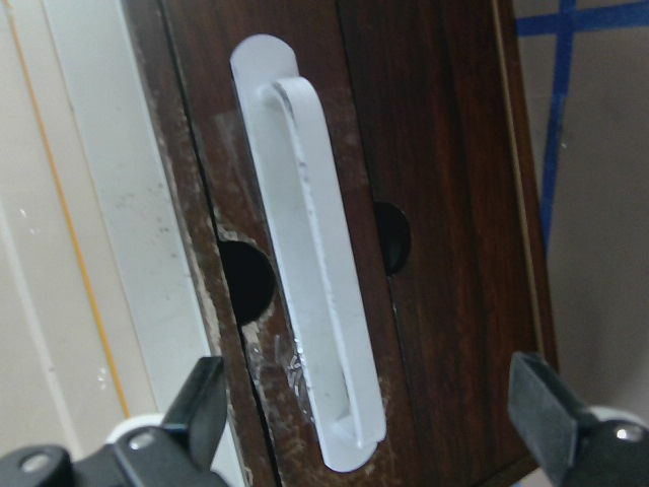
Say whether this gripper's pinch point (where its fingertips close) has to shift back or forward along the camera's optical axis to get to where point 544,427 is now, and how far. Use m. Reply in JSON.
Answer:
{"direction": "back", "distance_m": 0.038}

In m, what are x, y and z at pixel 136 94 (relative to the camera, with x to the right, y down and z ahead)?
(-0.078, -0.058, 0.189)

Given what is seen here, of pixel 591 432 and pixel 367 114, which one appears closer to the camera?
pixel 591 432

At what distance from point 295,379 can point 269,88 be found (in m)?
0.130

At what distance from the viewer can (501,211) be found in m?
0.273

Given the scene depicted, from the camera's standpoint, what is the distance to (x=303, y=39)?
0.216m

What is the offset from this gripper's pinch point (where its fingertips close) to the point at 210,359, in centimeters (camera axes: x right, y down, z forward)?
(-4.7, -0.5, -2.2)

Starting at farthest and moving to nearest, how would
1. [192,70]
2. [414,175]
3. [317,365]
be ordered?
[414,175] > [317,365] > [192,70]

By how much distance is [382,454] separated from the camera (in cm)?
24.8

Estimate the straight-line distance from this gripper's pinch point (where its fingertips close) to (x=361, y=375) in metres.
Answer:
0.044

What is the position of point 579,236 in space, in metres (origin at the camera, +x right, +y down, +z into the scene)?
(0.140, -0.003, 0.268)

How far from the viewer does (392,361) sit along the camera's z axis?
248 mm

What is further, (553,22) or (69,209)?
(553,22)

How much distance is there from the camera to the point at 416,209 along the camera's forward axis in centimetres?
24.9

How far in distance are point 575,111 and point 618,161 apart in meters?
0.035

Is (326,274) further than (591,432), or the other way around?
(326,274)

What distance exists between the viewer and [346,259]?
0.633 ft

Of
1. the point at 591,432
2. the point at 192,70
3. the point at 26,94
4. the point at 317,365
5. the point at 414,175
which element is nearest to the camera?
the point at 591,432

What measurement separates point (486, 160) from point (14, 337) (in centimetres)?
23.8

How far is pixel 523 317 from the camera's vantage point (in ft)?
0.938

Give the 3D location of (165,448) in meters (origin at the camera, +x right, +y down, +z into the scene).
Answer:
(-0.033, 0.041, 0.094)

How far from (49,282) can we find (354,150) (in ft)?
0.467

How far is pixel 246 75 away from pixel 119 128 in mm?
56

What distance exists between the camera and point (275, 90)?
18.7 centimetres

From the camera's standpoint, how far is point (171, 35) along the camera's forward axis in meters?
0.190

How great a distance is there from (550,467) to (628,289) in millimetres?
172

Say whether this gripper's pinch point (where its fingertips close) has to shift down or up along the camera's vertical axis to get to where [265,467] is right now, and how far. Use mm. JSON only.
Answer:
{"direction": "down", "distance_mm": 65}
